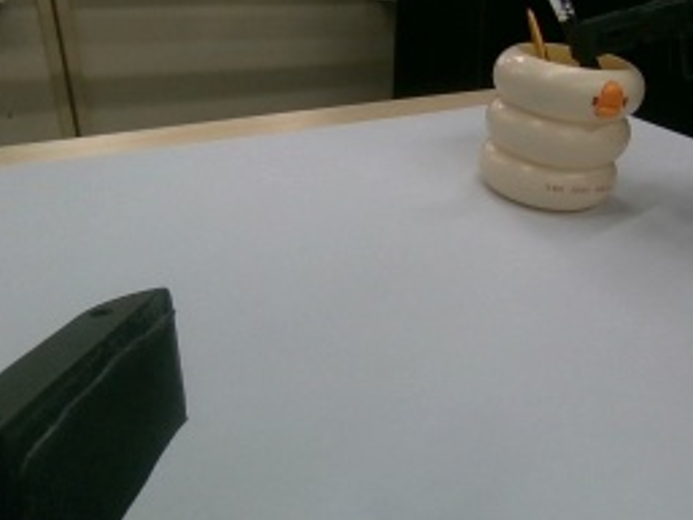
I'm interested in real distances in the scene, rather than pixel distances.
distance from point (146, 268) to point (335, 354)?

About 11.5 cm.

distance from point (656, 410) to point (155, 200)?

About 30.1 cm.

distance from point (357, 346) to point (14, 179)?

About 25.9 cm.

How far back from the lens is point (656, 410)?

About 23.4 cm.

Can you tell how far point (357, 346) is from the camera?

About 26.2 cm.

For this image, is the camera closer to point (155, 200) or not, when compared with point (335, 354)? Reply YES or NO.

NO.

Looking at this photo, is point (146, 268) or point (14, 179) farther from where the picture was taken?

Point (14, 179).

Please report the distance between the lens and point (219, 82).

About 162.1 cm.

